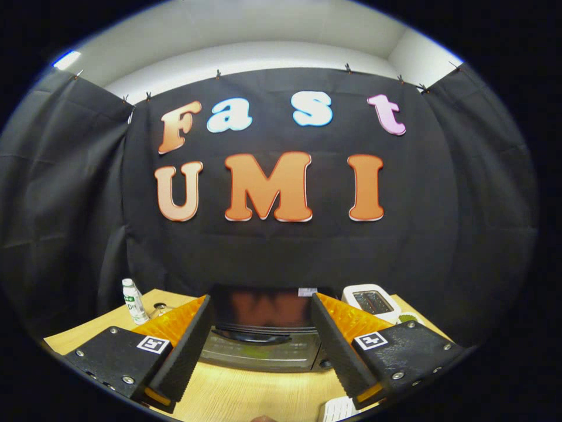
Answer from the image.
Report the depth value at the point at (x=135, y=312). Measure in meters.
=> 0.346 meters
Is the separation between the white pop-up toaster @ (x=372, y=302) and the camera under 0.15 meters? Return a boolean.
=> False
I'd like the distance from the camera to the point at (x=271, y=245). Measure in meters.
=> 0.715 meters
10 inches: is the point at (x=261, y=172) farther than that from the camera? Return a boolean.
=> True
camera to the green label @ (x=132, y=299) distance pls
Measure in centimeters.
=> 35.3 centimeters
